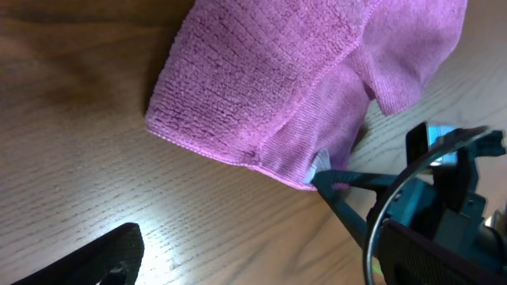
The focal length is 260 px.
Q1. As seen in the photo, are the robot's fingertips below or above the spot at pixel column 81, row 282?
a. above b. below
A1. a

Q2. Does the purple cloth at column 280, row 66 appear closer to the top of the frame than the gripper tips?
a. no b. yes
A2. b

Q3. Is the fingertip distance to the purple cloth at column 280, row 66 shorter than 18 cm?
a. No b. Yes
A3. b

